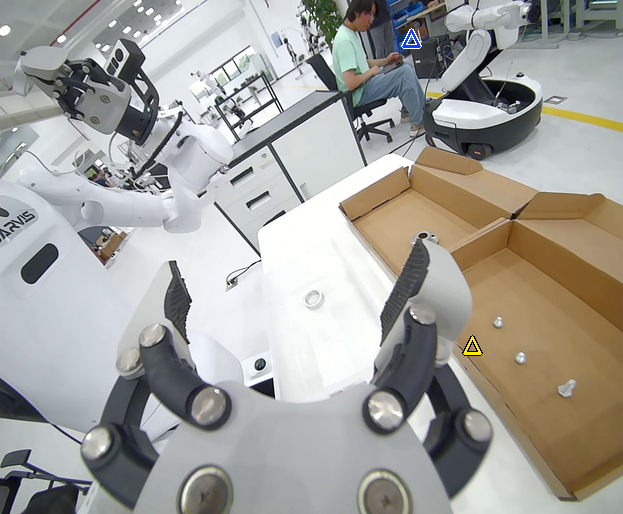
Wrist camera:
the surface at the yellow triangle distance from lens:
0.35 m
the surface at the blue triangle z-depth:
3.81 m
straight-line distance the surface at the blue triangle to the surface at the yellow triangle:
5.44 m
